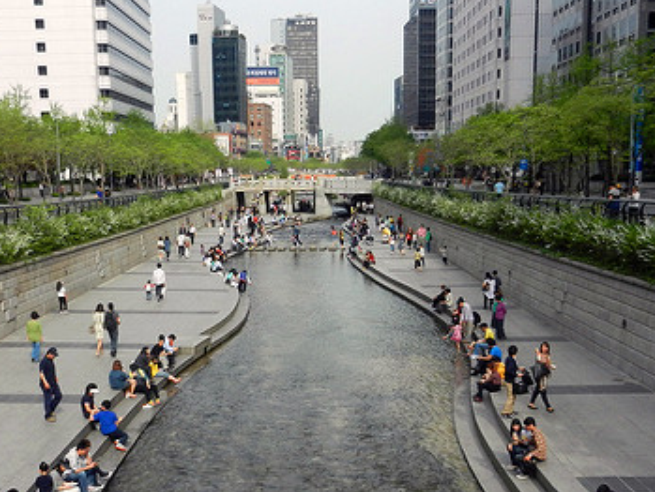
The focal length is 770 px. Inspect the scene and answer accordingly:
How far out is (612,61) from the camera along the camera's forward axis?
57101 mm

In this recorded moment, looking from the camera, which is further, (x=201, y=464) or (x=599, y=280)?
(x=599, y=280)

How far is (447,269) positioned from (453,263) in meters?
1.95

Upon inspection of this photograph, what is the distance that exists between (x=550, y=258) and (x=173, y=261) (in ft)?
98.5

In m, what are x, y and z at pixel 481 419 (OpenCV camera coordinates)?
(3.87, 4.38, 19.12)

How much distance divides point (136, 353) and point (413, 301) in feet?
57.5

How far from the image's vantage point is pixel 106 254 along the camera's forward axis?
4158cm

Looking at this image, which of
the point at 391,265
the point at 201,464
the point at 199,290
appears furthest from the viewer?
the point at 391,265

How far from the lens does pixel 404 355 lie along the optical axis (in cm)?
2769

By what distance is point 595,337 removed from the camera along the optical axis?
24.8m

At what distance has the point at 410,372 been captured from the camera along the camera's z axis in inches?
994

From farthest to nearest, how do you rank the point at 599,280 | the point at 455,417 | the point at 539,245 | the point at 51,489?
the point at 539,245 → the point at 599,280 → the point at 455,417 → the point at 51,489

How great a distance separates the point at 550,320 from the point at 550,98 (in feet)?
127

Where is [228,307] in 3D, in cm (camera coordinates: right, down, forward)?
(-449, 278, 3446)

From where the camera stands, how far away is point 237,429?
1936 cm

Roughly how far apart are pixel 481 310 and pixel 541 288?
3.17 m

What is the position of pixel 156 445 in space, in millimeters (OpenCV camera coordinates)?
(-4146, 4849, 18141)

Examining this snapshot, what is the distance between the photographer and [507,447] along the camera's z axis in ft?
55.3

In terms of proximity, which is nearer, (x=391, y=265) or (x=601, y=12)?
(x=391, y=265)

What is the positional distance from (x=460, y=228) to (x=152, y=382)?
97.0 ft

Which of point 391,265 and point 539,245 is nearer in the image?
point 539,245

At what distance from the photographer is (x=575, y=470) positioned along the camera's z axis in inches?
569

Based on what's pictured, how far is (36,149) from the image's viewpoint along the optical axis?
195 ft
